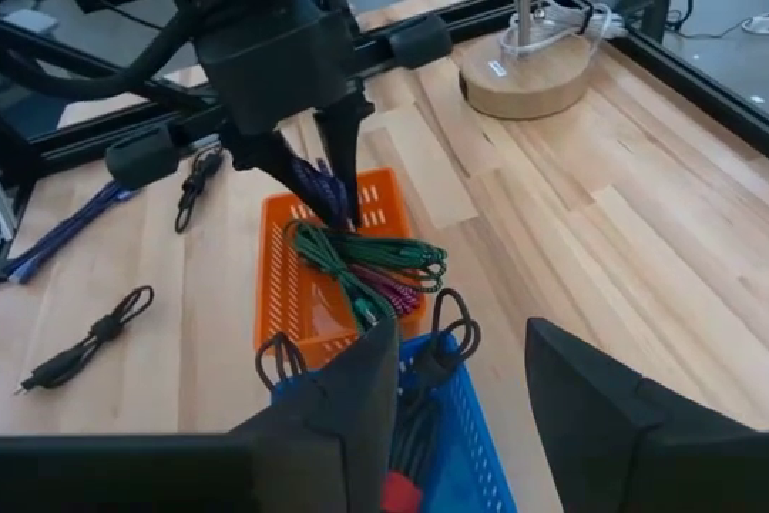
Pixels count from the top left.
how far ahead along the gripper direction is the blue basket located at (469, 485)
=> approximately 0.113 metres
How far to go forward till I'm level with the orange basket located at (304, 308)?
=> approximately 0.238 metres
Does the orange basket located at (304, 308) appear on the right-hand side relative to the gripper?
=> no
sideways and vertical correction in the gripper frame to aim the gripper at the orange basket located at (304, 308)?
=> left: 0.106 metres, down: 0.112 metres
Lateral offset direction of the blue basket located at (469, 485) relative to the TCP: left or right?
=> right
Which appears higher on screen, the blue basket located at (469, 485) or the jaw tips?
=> the jaw tips
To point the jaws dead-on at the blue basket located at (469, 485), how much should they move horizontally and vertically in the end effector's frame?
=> right: 0.017 metres, down: 0.166 metres
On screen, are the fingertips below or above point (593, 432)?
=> above
